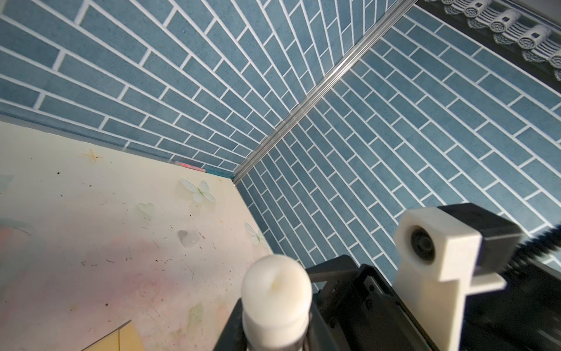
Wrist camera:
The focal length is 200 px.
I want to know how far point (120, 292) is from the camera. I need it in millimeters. 285
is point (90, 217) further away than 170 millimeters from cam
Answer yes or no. yes
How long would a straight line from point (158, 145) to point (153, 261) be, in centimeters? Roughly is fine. 32
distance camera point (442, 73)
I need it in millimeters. 571
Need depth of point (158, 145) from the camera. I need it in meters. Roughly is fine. 0.54
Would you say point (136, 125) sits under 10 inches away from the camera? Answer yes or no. no
